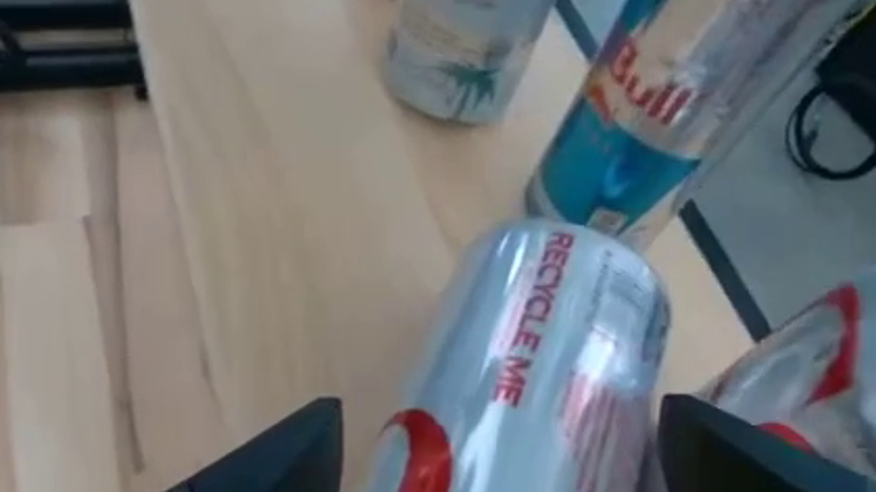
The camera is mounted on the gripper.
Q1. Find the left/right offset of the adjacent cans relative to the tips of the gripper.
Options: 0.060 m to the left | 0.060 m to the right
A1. 0.060 m to the right

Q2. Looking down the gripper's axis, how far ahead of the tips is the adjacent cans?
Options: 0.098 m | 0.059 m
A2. 0.098 m

